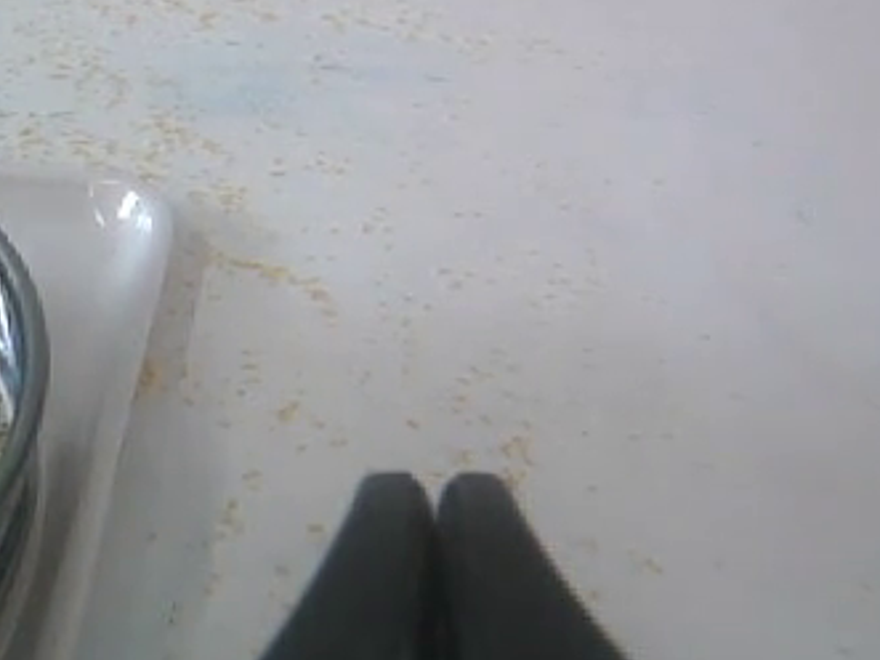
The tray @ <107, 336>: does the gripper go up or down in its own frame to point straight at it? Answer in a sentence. Move down.
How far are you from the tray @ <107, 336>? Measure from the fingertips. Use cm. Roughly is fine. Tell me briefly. Looks like 25 cm.
